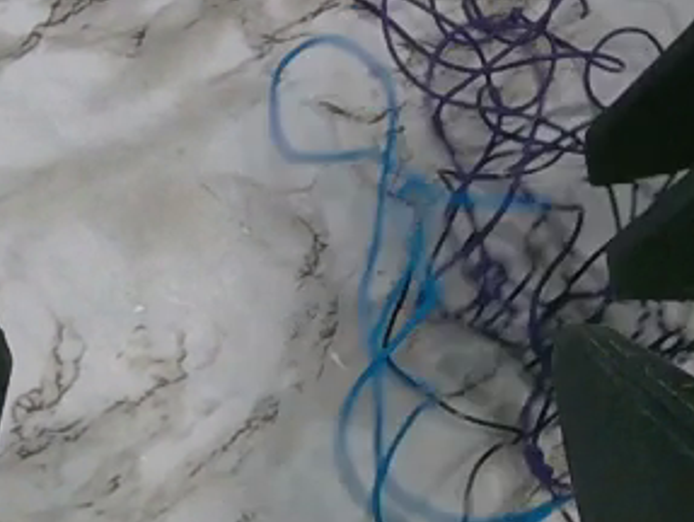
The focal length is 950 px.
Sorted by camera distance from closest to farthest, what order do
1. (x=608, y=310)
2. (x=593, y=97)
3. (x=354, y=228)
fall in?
(x=354, y=228) → (x=608, y=310) → (x=593, y=97)

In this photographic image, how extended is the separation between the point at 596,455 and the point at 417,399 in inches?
5.77

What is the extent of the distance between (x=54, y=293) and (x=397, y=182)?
0.365ft

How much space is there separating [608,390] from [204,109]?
183 mm

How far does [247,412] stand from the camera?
0.257 metres

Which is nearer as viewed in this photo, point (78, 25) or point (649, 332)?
point (78, 25)

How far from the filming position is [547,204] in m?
0.318

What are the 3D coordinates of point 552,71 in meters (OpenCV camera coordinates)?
(0.073, -0.068, 0.339)

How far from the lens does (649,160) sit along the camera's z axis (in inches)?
9.66

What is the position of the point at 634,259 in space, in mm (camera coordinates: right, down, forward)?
(59, 0, 194)

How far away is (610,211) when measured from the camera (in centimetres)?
32.8

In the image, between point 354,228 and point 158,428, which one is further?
point 354,228

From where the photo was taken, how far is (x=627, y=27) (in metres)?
0.361

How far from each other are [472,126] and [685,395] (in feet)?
0.703

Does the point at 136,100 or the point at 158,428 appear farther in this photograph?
the point at 136,100

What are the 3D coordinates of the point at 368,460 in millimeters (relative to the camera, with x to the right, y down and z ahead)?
(6, 55, 265)

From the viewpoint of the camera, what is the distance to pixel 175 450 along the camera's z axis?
24.6 centimetres

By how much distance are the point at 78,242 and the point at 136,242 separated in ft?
0.051

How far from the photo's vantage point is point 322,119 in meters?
0.295

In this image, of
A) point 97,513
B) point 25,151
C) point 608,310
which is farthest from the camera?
point 608,310

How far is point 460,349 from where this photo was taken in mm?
288

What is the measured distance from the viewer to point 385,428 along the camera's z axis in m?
0.270

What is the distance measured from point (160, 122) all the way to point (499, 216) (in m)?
0.113
